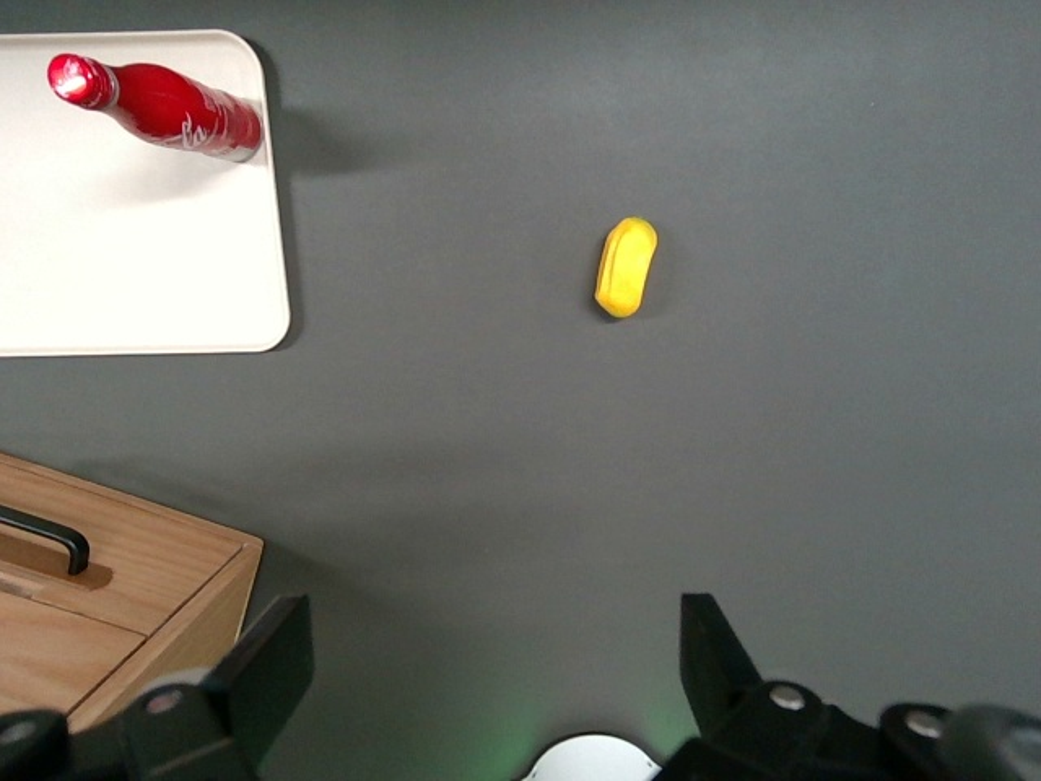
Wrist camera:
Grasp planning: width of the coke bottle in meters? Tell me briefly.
roughly 0.049 meters
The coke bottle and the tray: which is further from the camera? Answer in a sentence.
The farther one is the tray.
